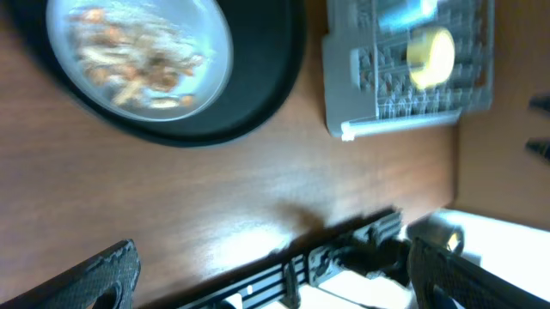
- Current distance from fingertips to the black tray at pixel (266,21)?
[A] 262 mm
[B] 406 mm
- B
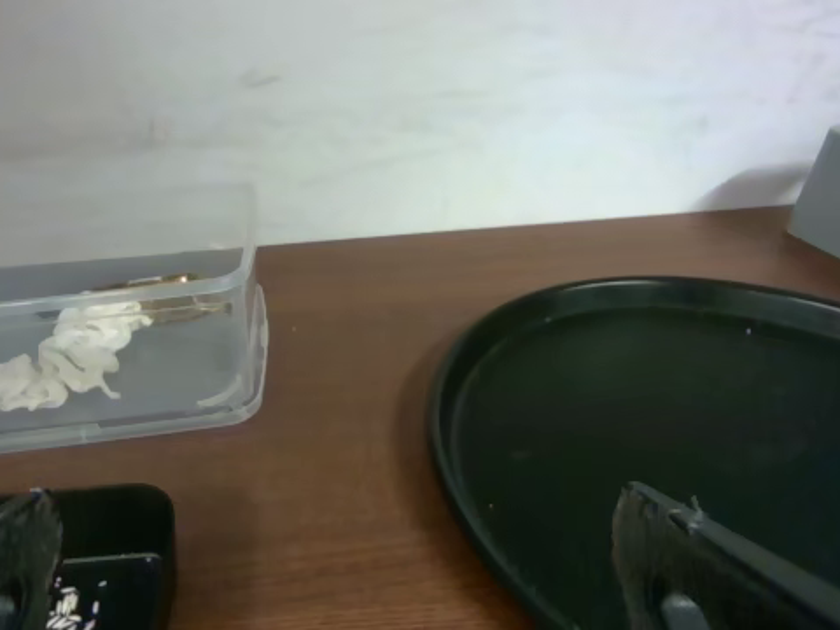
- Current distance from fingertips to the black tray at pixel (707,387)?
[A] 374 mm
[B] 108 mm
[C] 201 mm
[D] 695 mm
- A
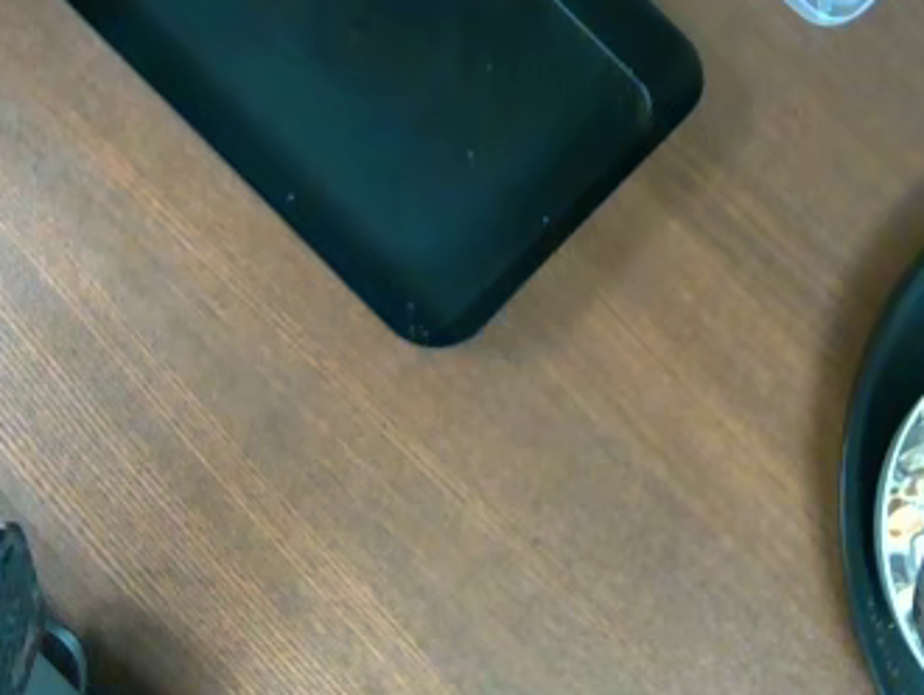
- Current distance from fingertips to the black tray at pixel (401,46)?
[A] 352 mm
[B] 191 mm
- A
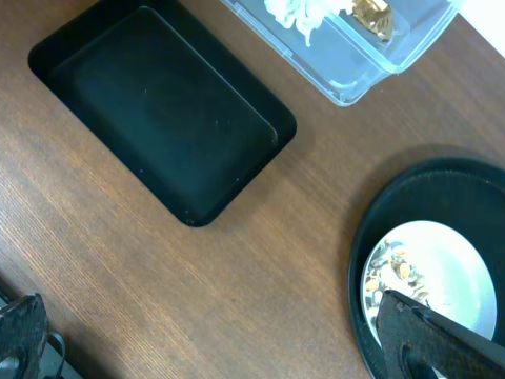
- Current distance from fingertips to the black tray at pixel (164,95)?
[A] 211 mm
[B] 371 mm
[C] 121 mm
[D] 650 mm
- B
